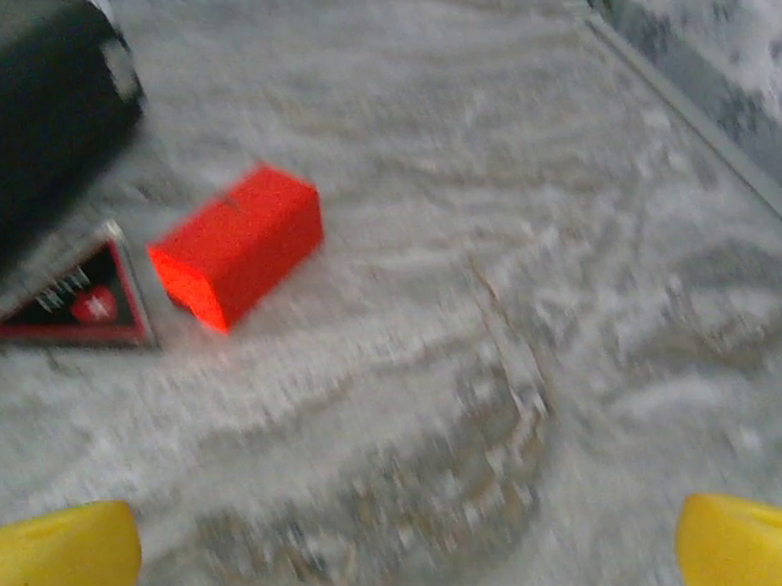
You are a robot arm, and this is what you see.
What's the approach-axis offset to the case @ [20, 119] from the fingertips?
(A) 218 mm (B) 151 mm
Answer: (B) 151 mm
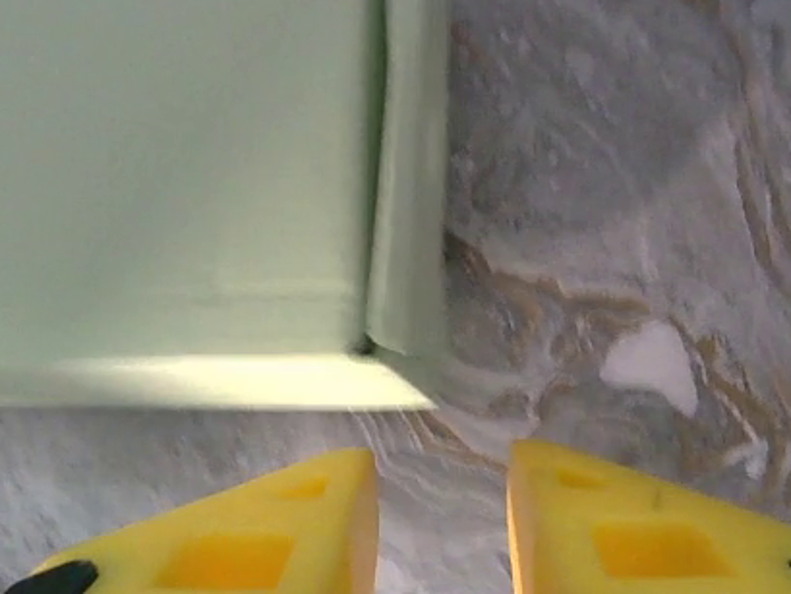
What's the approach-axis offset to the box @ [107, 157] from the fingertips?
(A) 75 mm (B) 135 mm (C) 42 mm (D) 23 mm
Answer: (A) 75 mm
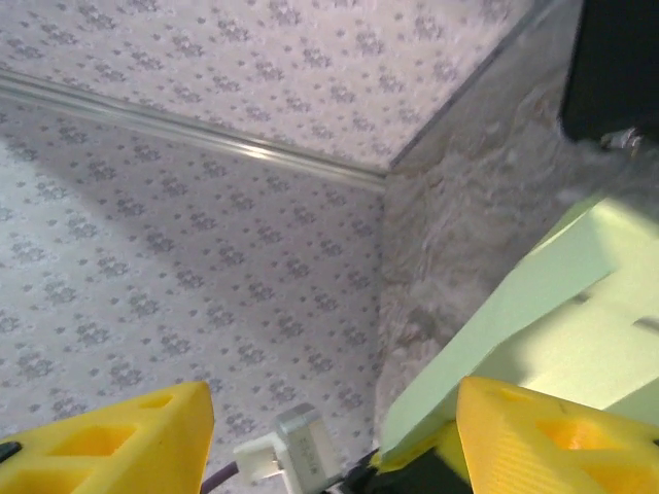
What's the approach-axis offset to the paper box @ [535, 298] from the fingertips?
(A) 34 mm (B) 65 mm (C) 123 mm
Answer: (B) 65 mm
